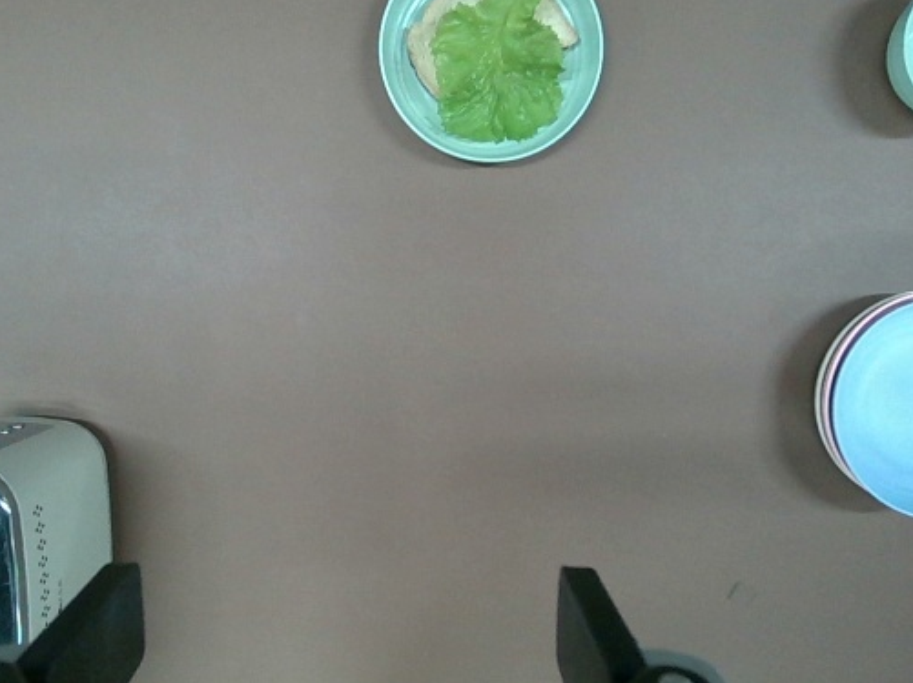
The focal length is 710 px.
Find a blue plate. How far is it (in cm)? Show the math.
Position in the image: (910, 412)
Edge pixels: (901, 308), (901, 510)
Apparent size = 510 - 308 = 202 px
Physical size ≈ 18.4 cm
Distance from the camera = focal length * physical size / apparent size = 710 * 18.4 / 202 = 64.7 cm
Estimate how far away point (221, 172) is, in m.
0.649
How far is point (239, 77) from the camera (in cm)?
64.5
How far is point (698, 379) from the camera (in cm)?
66.2
